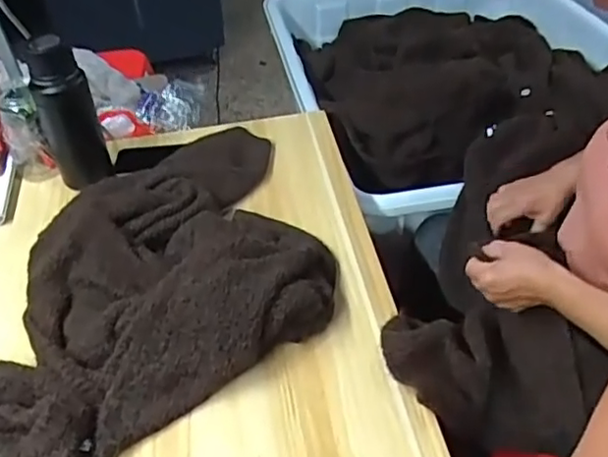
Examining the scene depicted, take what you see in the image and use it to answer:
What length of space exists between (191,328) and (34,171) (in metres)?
0.485

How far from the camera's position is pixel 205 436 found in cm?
65.9

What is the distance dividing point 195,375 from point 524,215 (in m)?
0.521

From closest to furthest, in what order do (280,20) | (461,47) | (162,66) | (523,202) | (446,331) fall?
(446,331) → (523,202) → (461,47) → (280,20) → (162,66)

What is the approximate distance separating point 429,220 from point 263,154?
0.977 feet

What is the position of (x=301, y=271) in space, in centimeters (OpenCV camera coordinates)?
(-0.4, 5.1, 75.2)

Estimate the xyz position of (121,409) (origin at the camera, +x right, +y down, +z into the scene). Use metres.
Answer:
(-0.194, 0.192, 0.670)

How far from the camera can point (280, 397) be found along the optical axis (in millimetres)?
692

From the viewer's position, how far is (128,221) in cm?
82.6

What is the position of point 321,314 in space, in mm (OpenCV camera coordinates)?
(20, 98, 737)

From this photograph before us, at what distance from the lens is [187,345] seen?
27.71 inches

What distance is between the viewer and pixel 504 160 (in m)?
0.993

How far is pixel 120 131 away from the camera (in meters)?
1.179

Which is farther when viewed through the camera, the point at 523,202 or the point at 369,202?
the point at 369,202

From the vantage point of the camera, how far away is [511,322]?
32.05 inches

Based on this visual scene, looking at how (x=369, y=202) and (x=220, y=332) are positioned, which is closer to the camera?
(x=220, y=332)

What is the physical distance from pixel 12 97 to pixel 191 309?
1.576 ft

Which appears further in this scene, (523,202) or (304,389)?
(523,202)

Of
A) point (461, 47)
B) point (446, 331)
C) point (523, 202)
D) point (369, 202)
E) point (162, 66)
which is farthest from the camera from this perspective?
point (162, 66)

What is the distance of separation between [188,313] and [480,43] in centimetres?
78.6

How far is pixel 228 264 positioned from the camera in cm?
73.1

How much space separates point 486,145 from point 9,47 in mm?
750

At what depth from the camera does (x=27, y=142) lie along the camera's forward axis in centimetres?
96.9
